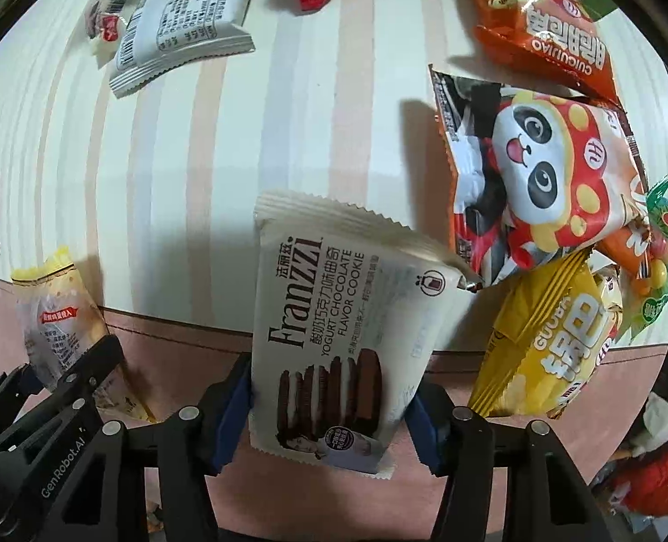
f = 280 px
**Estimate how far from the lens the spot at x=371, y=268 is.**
~0.076 m.

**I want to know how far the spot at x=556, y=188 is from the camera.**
~0.071 m.

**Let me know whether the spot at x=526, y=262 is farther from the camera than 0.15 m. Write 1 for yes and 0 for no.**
0

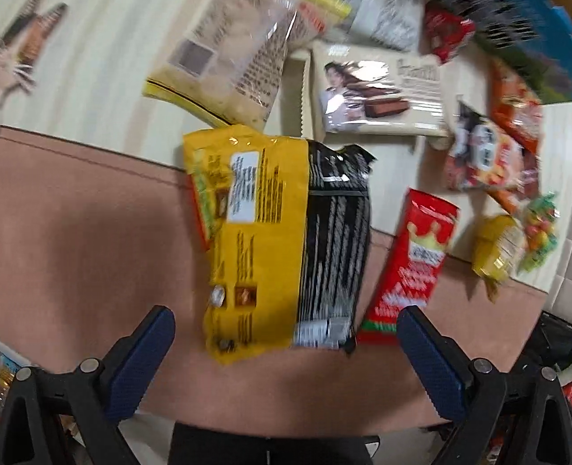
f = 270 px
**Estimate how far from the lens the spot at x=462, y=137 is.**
~0.167 m.

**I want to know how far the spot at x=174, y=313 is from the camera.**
~0.192 m.

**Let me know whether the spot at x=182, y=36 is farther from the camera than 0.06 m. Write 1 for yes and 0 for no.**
1

